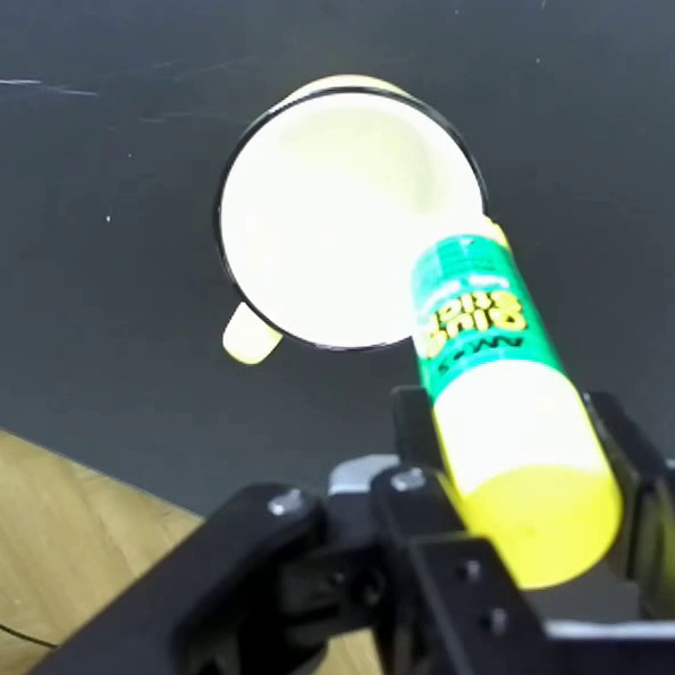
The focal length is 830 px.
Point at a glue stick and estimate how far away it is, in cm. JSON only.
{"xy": [533, 484], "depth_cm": 13.7}
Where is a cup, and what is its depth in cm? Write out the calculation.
Location: (306, 275)
Edge pixels: (214, 225), (485, 206)
Apparent span = sqrt((485 - 214)^2 + (225 - 206)^2) = 272 px
Physical span: about 9.4 cm
Distance from the camera = focal length * physical span / apparent span = 830 * 9.4 / 272 = 28.7 cm
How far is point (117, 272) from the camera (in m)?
0.388
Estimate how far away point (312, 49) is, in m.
0.348
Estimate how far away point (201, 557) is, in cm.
10.7
